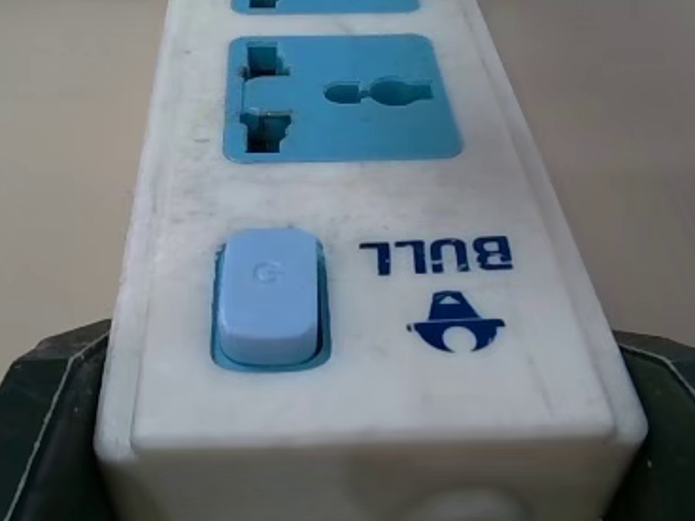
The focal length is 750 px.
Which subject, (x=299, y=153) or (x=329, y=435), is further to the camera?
(x=299, y=153)

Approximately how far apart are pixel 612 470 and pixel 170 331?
47 mm

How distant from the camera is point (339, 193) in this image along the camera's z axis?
93mm

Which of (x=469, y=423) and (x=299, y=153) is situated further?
(x=299, y=153)

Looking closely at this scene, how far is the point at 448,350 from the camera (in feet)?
0.25

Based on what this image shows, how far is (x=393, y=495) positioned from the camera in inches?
2.96

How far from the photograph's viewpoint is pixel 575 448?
0.07m

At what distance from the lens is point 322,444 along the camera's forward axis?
0.07 meters

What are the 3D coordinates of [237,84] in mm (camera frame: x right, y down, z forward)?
(-16, -26, 109)

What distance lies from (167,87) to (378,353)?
0.189 feet

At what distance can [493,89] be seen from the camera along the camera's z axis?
112 millimetres

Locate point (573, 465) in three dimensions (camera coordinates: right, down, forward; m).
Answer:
(0.022, 0.020, 0.074)

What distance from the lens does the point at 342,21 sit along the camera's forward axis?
123 mm

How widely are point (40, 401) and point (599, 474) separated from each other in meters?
0.06

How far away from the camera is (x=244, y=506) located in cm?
7.5

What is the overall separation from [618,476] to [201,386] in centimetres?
4.3

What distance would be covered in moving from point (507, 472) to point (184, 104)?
0.07 metres

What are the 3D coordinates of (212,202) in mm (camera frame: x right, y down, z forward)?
(-17, -7, 91)

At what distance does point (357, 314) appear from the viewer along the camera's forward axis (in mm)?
80

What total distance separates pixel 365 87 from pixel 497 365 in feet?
0.17
